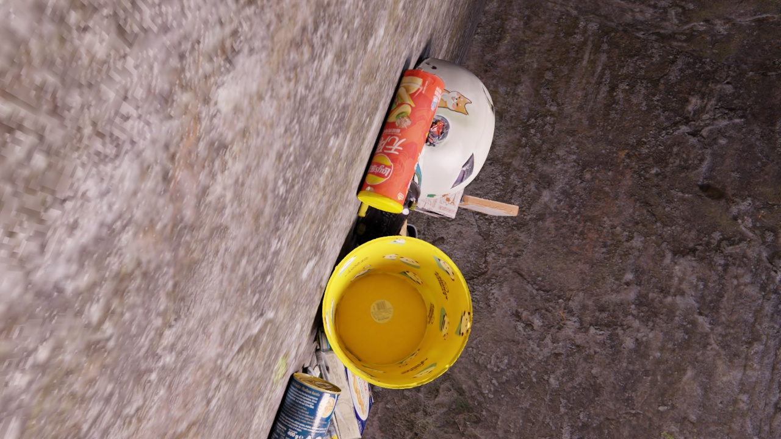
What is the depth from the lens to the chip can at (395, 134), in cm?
85.2
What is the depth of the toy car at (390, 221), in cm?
93.6
